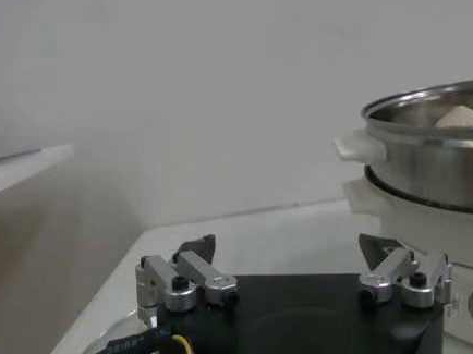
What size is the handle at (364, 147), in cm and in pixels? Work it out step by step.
Real span ≈ 5.2 cm
Endpoints: (336, 147), (385, 147)
Span in the image = 385 − 336 = 49 px
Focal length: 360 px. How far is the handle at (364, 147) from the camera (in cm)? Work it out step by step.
Depth = focal length × real span ÷ span in the image = 360 × 5.2 ÷ 49 = 38.2 cm
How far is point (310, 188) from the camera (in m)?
0.727
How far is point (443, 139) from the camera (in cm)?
28.8
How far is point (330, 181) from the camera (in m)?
0.723
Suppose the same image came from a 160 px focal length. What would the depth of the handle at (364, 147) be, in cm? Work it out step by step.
Depth = focal length × real span ÷ span in the image = 160 × 5.2 ÷ 49 = 17.0 cm
